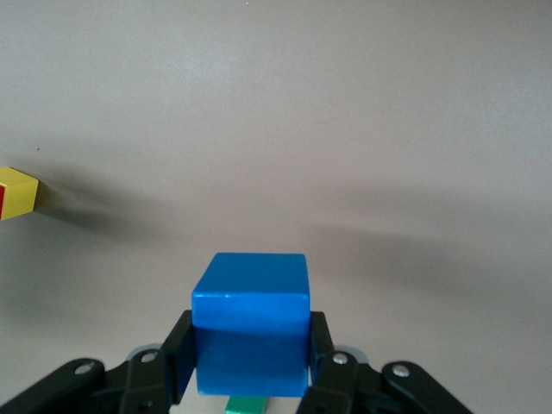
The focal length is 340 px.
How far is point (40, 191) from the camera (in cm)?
45.8
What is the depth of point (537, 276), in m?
0.399
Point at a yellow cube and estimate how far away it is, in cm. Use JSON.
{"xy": [17, 191], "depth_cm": 42.7}
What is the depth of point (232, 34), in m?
0.377
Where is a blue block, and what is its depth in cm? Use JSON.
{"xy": [250, 332], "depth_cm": 13.3}
